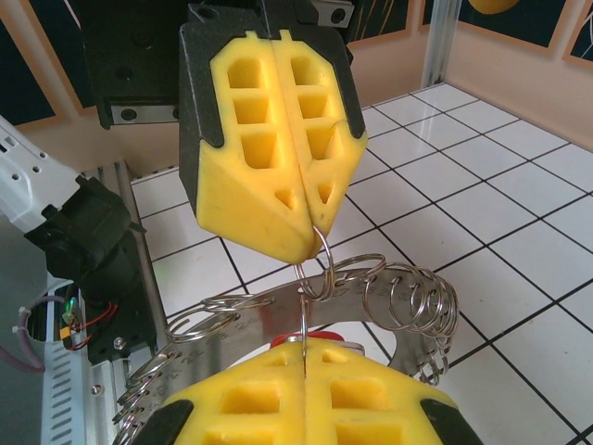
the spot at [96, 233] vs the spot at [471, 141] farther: the spot at [471, 141]
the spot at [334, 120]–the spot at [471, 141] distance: 0.625 metres
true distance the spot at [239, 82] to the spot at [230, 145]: 0.025 metres
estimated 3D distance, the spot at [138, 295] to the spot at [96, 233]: 0.108 metres
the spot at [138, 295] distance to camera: 0.443 metres
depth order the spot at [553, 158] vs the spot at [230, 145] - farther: the spot at [553, 158]
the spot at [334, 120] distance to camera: 0.111 metres
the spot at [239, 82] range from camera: 0.108 metres
